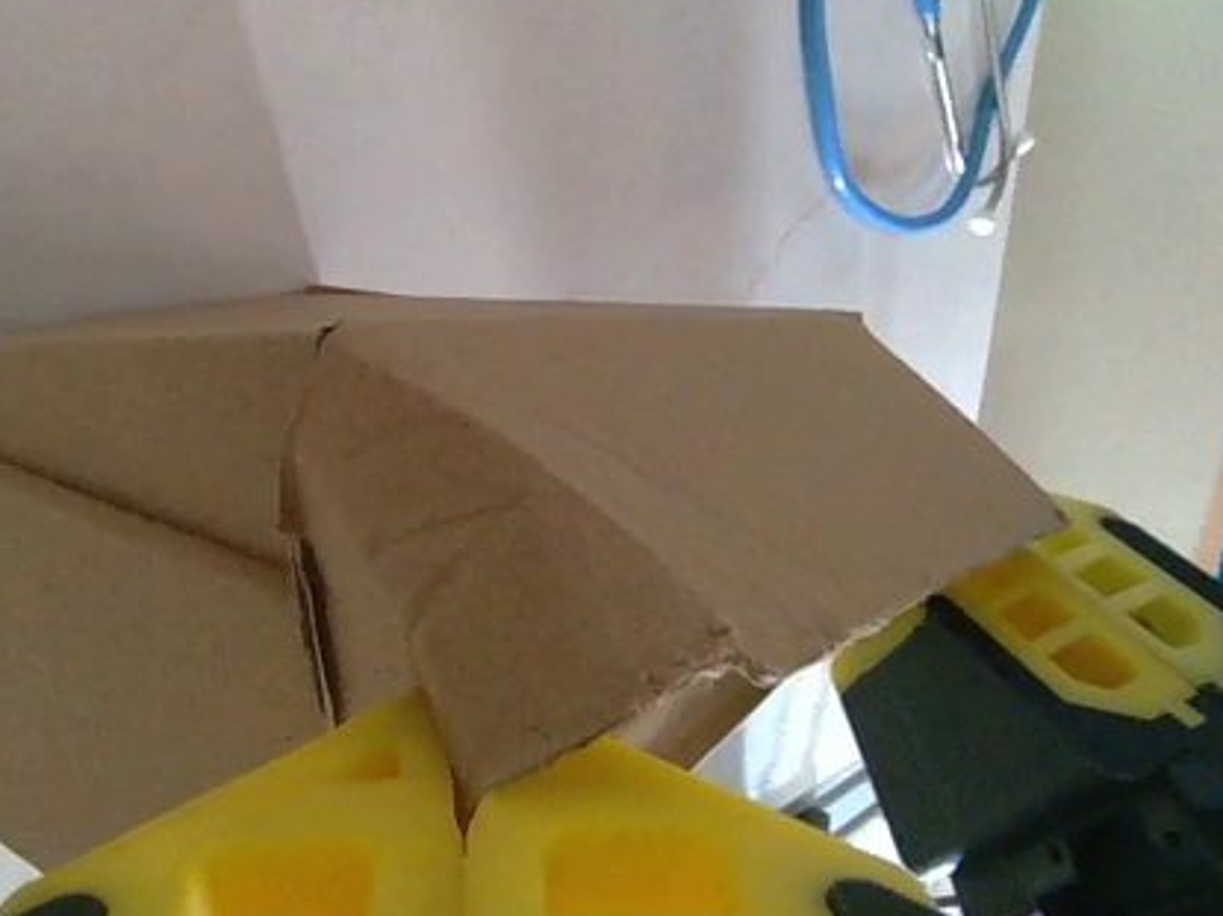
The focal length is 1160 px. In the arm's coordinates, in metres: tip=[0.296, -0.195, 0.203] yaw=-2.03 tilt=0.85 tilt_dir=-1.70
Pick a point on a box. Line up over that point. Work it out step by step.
Box: at (7, 546)
Going straight down, the gripper lands at: (270, 666)
Gap right in the picture ~ -0.005 m
Gap up in the picture ~ 0.001 m
Picture right, in the arm's axes = (cos(yaw), sin(yaw)) = (cos(-2.03), sin(-2.03)) = (-0.443, -0.896)
Picture up, in the arm's axes = (-sin(yaw), cos(yaw)) = (0.896, -0.443)
Move = gap right * picture right + gap up * picture up = -0.005 * (-0.443, -0.896) + 0.001 * (0.896, -0.443) = (0.003, 0.004) m
New position = tip + move = (0.296, -0.195) + (0.003, 0.004) = (0.299, -0.191) m
Distance to move = sqrt(0.003**2 + 0.004**2) = 0.005 m
Already lined up (within 0.02 m)? 0.005 < 0.02, so yes
